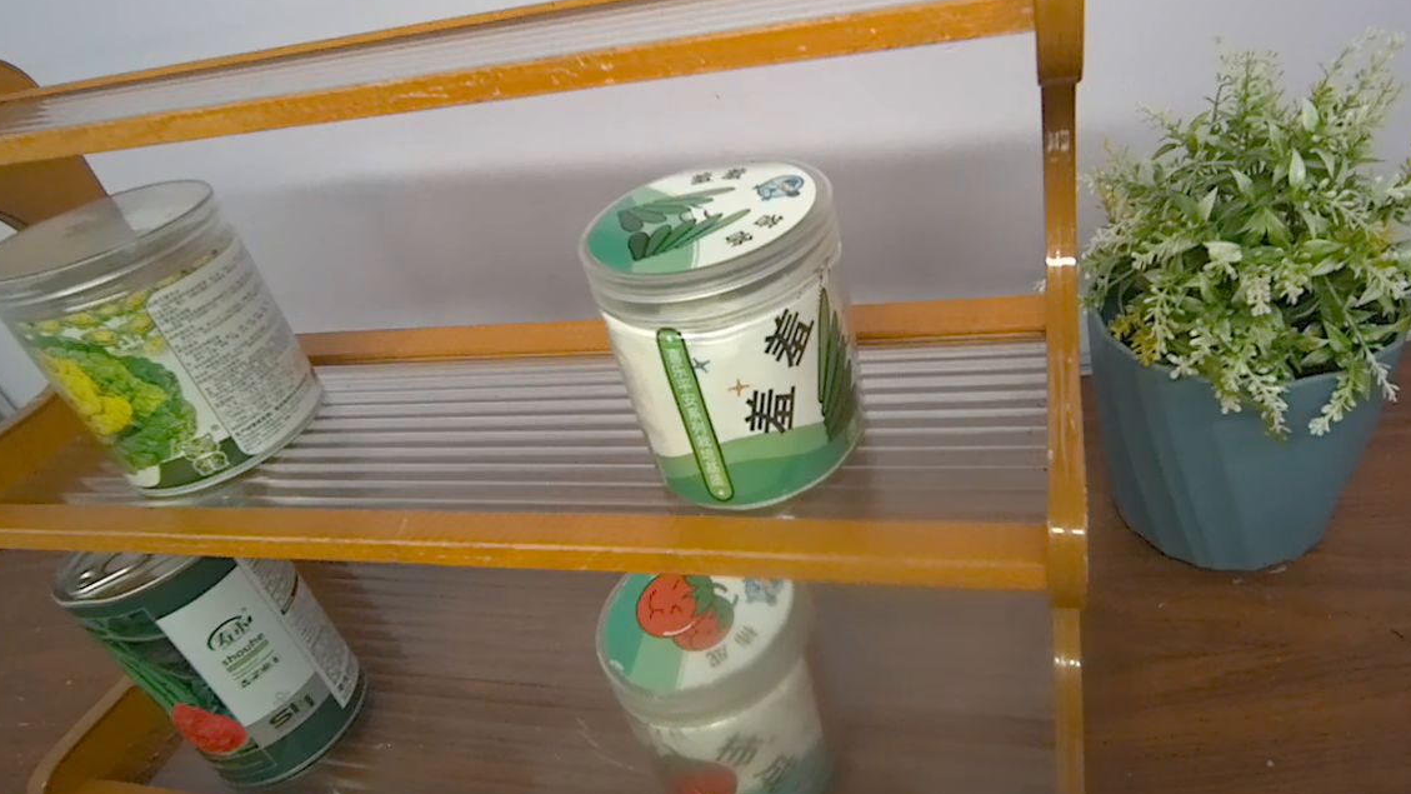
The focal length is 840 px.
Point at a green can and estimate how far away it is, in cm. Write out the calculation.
Location: (219, 634)
Edges: (147, 554), (329, 747)
Span in the image = √((329 − 147)² + (747 − 554)²) = 265 px
Physical span ≈ 12.5 cm
Distance from the camera = focal length × physical span / span in the image = 840 × 12.5 / 265 = 39.6 cm
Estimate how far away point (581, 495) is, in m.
0.317
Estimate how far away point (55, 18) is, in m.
0.533
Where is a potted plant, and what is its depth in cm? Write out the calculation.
Location: (1260, 274)
Edges: (1281, 74), (1325, 529)
Span in the image = √((1325 − 1281)² + (529 − 74)²) = 457 px
Physical span ≈ 19.7 cm
Distance from the camera = focal length × physical span / span in the image = 840 × 19.7 / 457 = 36.2 cm
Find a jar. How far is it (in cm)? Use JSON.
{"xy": [128, 290], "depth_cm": 31.9}
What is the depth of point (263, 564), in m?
0.380
